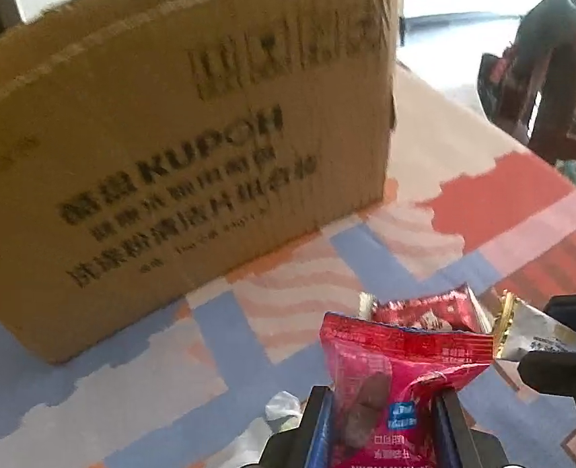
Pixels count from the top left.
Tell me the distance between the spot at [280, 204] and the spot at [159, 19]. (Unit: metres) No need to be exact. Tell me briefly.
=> ~0.12 meters
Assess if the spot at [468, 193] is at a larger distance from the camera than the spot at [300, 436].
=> yes
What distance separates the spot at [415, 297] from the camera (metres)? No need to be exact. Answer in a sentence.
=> That's 0.19 meters.
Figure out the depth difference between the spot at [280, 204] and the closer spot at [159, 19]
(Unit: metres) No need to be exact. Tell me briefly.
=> About 0.09 meters further away.
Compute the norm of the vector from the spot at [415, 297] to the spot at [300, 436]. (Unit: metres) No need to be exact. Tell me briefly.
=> Best guess: 0.11 meters.
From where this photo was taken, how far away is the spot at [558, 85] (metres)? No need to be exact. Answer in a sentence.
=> It's roughly 0.41 meters from the lens.
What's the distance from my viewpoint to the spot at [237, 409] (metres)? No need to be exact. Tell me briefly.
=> Somewhere near 0.18 meters.
